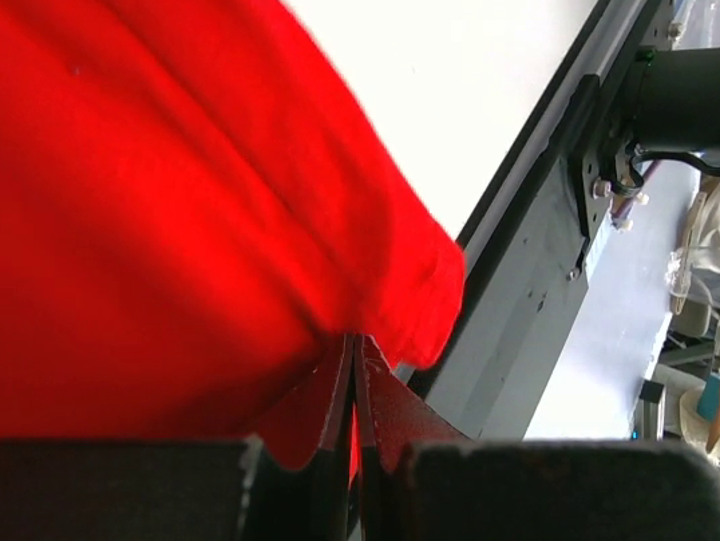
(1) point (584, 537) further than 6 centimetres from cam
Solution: No.
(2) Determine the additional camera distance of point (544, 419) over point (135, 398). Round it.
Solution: ~25 centimetres.
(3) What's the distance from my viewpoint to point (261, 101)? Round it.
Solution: ~12 centimetres.
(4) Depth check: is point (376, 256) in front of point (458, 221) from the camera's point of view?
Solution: Yes.
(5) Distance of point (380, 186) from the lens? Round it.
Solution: ~15 centimetres.
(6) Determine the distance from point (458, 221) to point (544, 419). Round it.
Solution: ~21 centimetres.
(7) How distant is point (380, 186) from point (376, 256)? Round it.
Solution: ~2 centimetres.
